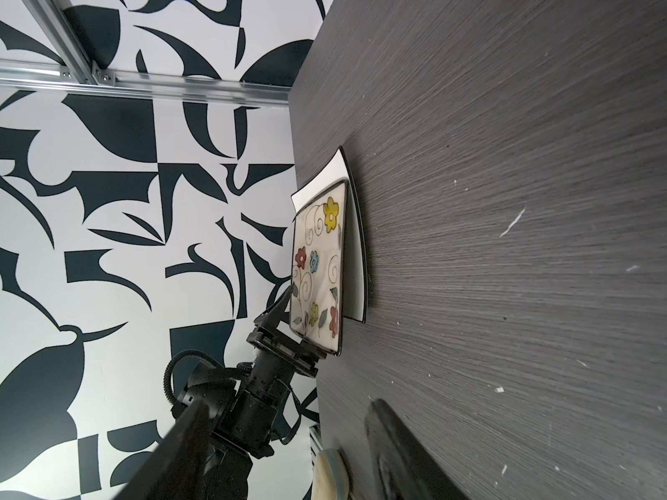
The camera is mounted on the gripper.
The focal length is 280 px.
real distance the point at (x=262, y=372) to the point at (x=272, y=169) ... 44.3 cm
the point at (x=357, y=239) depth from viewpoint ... 36.6 cm
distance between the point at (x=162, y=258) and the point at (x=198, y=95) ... 33.9 cm
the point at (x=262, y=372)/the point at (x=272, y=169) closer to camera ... The point at (x=262, y=372)
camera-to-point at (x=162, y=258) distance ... 53.3 cm
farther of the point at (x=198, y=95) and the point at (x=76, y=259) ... The point at (x=198, y=95)
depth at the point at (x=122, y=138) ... 51.4 cm
